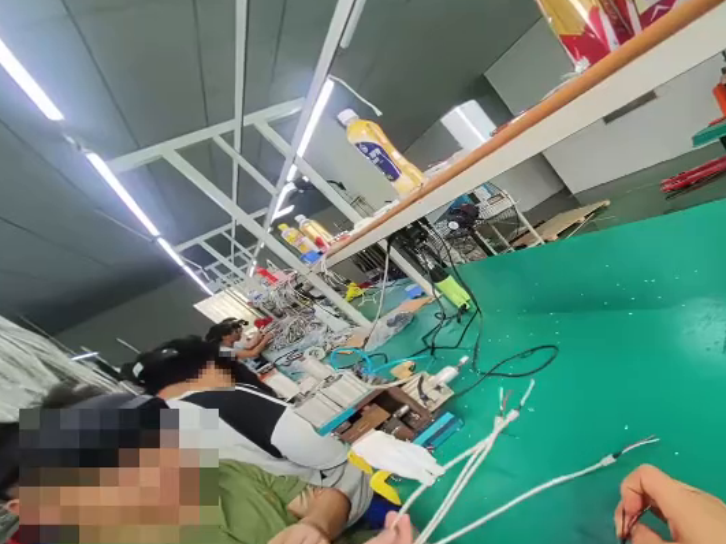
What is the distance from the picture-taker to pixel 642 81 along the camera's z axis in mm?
307

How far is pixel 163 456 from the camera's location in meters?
0.735

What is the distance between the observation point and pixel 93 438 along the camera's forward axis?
699mm

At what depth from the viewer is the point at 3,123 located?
306.8cm

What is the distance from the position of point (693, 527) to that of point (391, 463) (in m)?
0.463

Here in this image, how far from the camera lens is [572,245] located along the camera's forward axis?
128.8 cm

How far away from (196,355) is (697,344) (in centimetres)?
127.0

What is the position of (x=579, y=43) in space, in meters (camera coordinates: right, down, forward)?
(0.247, -0.345, 0.485)

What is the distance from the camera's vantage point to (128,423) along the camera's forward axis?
0.719 metres

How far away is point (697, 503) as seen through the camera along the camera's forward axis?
0.214 m

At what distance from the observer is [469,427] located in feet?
2.188

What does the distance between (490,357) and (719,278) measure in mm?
493

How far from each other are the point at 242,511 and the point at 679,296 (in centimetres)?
89.2

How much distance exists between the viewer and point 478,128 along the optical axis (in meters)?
0.536

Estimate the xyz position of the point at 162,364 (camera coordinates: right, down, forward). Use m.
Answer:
(-0.520, 0.356, 1.405)

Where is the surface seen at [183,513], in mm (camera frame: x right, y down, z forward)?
(-263, 498, 730)
